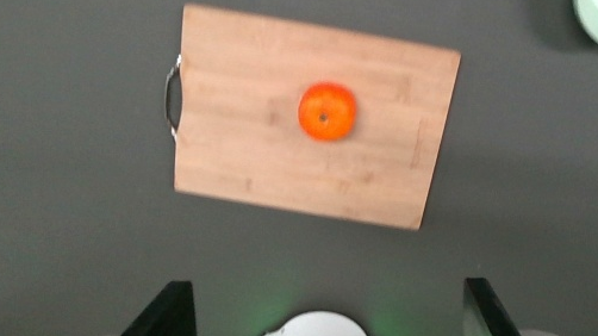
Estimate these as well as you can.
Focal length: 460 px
1. right of the claw: the orange? Write 1 for yes and 0 for no.
0
2. right of the claw: the bamboo cutting board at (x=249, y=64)? Write 1 for yes and 0 for no.
0
3. In gripper-forward terms, how far away is the orange from the tips?
around 35.7 centimetres
4. How far ahead along the tool axis is the bamboo cutting board from the TCP?
around 40.5 centimetres
5. Before grasping, in my camera's picture, do I need to go up or down to point straight at the bamboo cutting board?
up
